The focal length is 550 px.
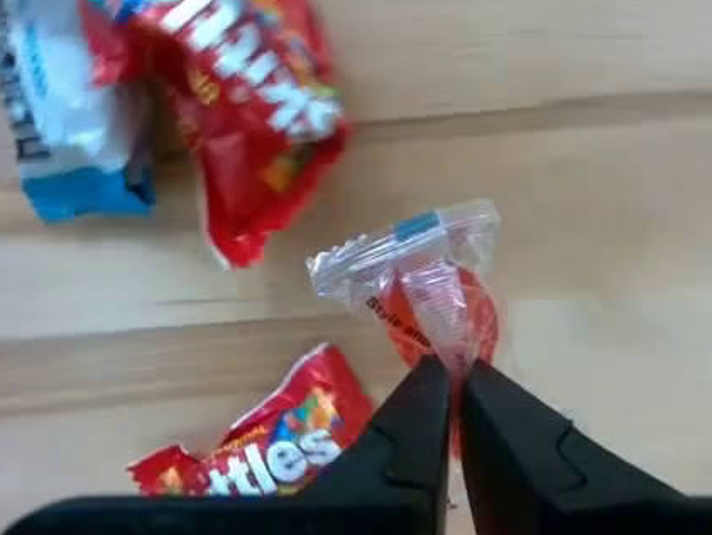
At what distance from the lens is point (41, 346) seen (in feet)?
0.530

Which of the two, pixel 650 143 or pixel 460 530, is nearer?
pixel 650 143

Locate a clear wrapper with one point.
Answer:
[425,288]

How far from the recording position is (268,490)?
0.137 meters

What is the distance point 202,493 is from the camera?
0.481 ft

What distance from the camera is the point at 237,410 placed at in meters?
0.159

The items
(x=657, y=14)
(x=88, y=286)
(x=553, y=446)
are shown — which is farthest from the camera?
(x=88, y=286)

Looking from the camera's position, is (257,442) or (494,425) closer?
(494,425)

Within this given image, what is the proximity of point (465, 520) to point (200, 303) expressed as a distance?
0.100 meters

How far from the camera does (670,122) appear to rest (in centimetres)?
13.1

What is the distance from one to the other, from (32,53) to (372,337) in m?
0.101

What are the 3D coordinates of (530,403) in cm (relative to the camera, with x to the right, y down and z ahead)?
(2.6, 2.1, 8.0)

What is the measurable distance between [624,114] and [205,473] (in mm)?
140

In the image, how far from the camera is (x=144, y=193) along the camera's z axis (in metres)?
0.136

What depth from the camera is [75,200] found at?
0.139 meters

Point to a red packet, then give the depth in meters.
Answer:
(273, 452), 0.139 meters

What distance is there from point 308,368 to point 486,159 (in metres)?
0.071

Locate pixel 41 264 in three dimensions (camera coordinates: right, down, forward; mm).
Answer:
(-85, -1, 156)

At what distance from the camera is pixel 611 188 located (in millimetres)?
136
